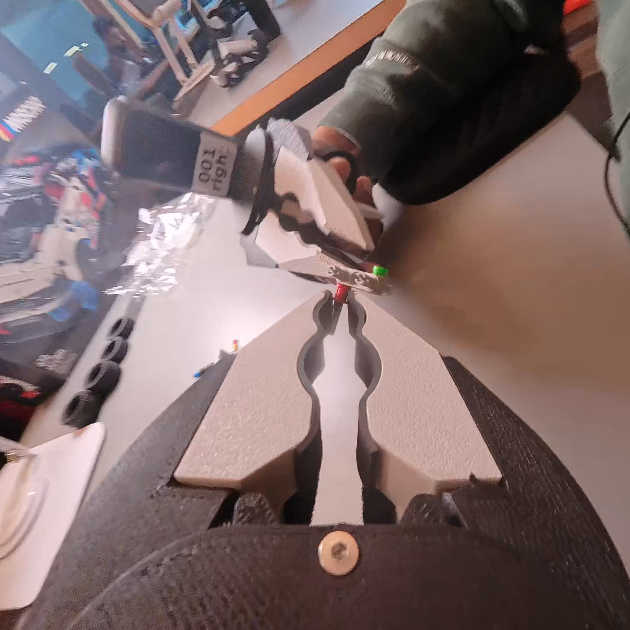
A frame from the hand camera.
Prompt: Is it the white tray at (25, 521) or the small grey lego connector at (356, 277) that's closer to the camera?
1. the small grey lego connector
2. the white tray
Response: 1. the small grey lego connector

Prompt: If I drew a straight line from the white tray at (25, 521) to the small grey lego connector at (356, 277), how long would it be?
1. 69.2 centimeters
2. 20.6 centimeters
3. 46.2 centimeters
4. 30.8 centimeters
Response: 3. 46.2 centimeters

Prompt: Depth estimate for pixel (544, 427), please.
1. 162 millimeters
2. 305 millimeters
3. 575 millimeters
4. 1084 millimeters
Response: 1. 162 millimeters

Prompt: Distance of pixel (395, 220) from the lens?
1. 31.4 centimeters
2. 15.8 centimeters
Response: 1. 31.4 centimeters

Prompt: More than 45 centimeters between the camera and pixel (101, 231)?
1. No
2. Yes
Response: 2. Yes

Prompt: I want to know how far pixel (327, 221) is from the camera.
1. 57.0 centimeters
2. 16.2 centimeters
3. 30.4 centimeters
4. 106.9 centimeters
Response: 2. 16.2 centimeters

